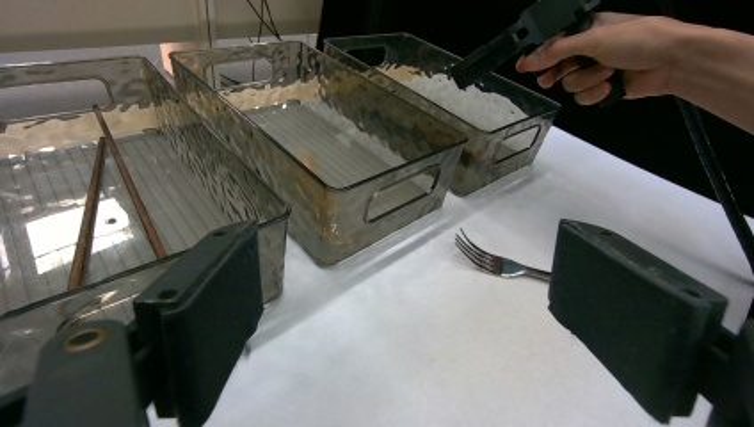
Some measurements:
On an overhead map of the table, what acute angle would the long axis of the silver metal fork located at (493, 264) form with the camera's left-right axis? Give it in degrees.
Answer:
31 deg
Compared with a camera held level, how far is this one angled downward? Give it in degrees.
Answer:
39 deg
